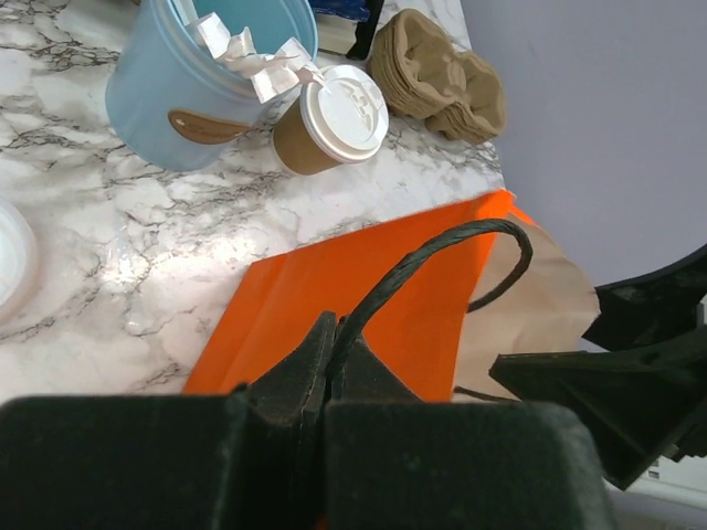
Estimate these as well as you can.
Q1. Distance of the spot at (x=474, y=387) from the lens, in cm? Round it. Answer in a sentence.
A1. The range from the camera to the spot at (x=474, y=387) is 25 cm.

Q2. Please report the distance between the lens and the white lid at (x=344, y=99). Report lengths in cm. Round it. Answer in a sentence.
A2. The z-distance from the camera to the white lid at (x=344, y=99) is 38 cm.

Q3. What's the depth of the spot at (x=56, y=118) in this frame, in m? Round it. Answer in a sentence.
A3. Measured from the camera, the spot at (x=56, y=118) is 0.33 m away.

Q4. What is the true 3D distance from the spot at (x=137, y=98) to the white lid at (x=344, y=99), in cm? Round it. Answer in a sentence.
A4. A string stretched from the spot at (x=137, y=98) to the white lid at (x=344, y=99) would measure 17 cm.

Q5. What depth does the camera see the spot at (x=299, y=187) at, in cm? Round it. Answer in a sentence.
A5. From where the picture was taken, the spot at (x=299, y=187) is about 46 cm away.

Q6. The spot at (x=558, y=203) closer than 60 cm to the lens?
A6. nope

